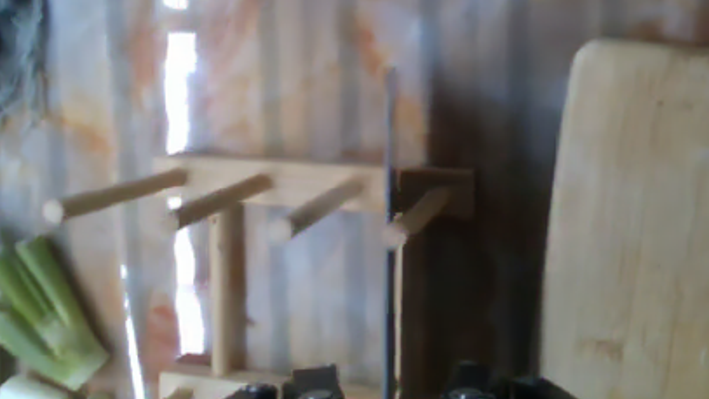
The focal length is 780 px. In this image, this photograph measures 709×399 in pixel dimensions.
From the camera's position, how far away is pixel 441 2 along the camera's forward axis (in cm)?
34.9

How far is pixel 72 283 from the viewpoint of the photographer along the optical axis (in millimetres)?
432

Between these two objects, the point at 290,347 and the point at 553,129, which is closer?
the point at 553,129

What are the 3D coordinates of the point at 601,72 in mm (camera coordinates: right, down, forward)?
(102, -52, 317)

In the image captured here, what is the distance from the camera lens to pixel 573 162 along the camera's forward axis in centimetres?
32.7

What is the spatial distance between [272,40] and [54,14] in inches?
4.63

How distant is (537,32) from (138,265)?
0.768 feet

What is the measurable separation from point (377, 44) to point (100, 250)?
184 mm

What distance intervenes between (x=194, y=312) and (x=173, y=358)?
0.028m

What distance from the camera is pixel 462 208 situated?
0.359 metres

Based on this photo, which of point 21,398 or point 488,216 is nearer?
point 488,216

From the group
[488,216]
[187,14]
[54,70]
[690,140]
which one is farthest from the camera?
[54,70]

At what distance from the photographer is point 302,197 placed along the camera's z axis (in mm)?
376

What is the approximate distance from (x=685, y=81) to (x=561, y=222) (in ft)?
0.252

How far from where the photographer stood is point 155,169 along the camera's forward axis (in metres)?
0.400

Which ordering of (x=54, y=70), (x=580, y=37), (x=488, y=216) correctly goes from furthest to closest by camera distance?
(x=54, y=70) > (x=488, y=216) > (x=580, y=37)

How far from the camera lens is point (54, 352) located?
0.417 metres

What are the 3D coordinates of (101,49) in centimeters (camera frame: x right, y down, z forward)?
(-12.7, -7.6, 40.3)

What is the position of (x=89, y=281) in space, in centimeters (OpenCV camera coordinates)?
(-13.9, 4.3, 42.9)

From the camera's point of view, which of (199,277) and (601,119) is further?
(199,277)

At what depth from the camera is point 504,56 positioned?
34.5cm

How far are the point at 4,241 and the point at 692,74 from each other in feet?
1.161

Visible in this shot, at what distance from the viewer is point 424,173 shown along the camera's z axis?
1.170 feet
